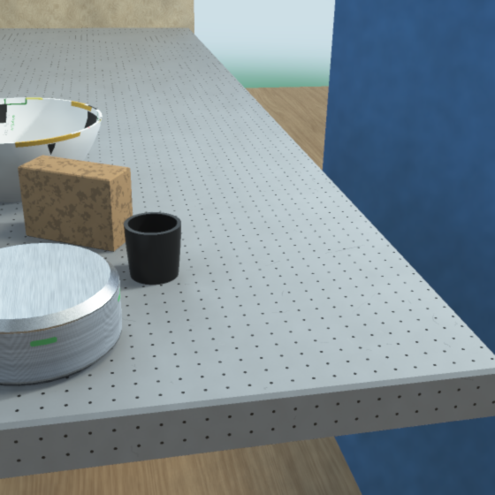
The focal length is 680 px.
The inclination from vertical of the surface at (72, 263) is 90°.
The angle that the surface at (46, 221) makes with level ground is 90°.
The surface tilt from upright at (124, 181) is 0°.
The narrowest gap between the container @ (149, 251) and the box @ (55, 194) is 23mm.
